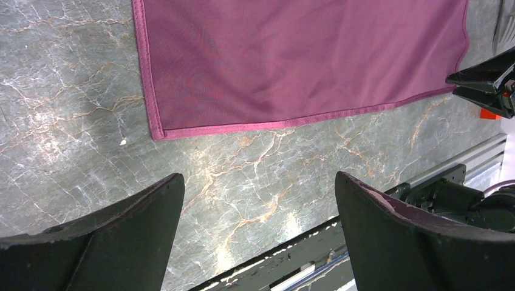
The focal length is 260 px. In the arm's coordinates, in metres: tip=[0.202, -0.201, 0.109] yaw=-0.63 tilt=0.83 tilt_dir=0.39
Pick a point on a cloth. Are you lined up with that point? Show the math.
Cloth: at (260, 63)
Going straight down, the gripper lands at: (202, 147)
Offset right in the picture ≈ 0.058 m
Offset up in the picture ≈ 0.075 m
Picture right, in the arm's axes = (cos(yaw), sin(yaw)) = (cos(-0.63), sin(-0.63)) = (0.808, -0.589)
Picture up, in the arm's axes = (-sin(yaw), cos(yaw)) = (0.589, 0.808)
Move = offset right · picture right + offset up · picture up = 0.058 · (0.808, -0.589) + 0.075 · (0.589, 0.808) = (0.091, 0.026) m
Target = tip + move = (0.202, -0.201) + (0.091, 0.026) = (0.293, -0.175) m
Distance to move = √(0.091² + 0.026²) = 0.095 m
Lined up (within 0.02 m)? 0.095 ≥ 0.02, so no
